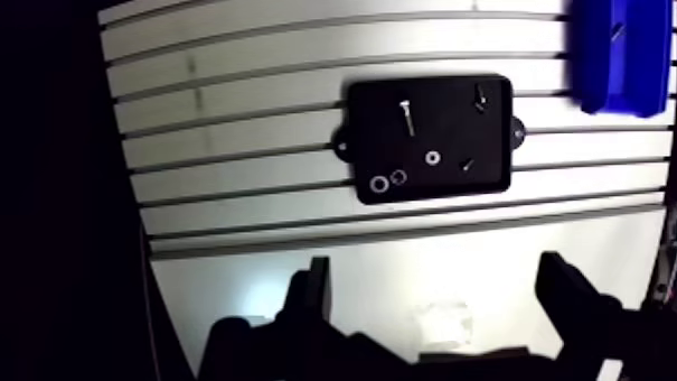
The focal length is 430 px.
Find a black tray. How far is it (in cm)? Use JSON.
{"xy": [442, 185], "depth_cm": 54.0}
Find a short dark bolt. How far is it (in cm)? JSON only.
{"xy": [480, 94], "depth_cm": 49.2}
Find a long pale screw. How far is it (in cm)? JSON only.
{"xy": [408, 121], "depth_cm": 49.8}
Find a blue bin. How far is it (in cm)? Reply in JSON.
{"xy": [593, 68], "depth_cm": 44.9}
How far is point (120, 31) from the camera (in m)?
0.445
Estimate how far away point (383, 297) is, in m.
0.601
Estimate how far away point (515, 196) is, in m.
0.557
